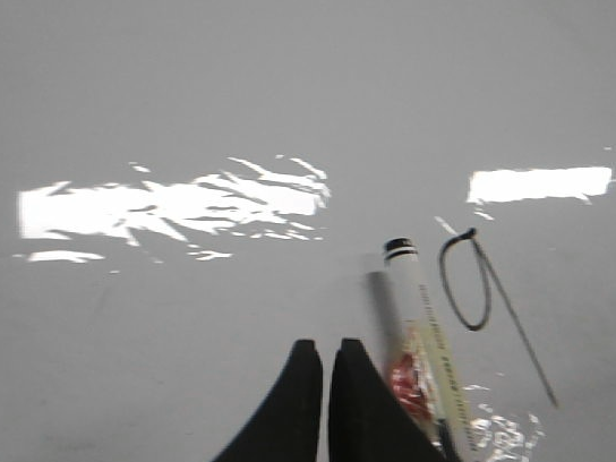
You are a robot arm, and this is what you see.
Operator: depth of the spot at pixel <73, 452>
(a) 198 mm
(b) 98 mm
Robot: a
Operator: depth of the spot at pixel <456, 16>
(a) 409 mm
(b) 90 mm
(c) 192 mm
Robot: a
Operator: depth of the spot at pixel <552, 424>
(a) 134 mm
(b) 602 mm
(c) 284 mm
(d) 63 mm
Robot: c
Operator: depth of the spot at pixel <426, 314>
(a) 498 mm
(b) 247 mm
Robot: b
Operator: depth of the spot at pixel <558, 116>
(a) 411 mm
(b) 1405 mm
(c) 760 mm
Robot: a
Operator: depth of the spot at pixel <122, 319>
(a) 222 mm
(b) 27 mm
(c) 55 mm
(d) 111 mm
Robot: a
